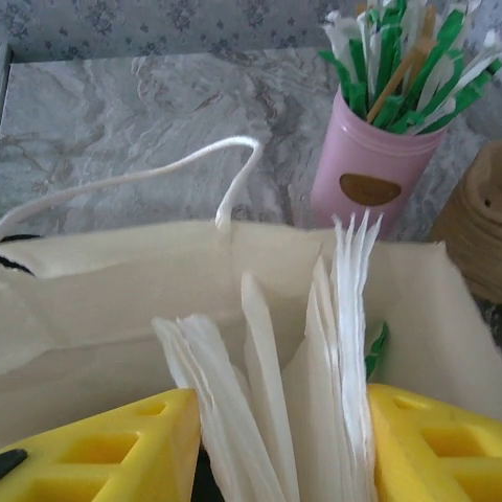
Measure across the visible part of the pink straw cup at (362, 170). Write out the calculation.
Actual size ≈ 9.5 cm
Opposite edges: (320, 156), (413, 187)
Size in the image = √((413 − 320)² + (187 − 156)²) = 98 px
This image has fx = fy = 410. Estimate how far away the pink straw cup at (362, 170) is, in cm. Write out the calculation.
Distance from the camera = focal length × actual size / size in the image = 410 × 9.5 / 98 = 39.7 cm
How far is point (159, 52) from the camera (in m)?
0.66
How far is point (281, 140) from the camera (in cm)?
53.2
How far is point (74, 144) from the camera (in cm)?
50.0
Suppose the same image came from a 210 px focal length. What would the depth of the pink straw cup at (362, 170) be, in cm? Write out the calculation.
Distance from the camera = focal length × actual size / size in the image = 210 × 9.5 / 98 = 20.4 cm
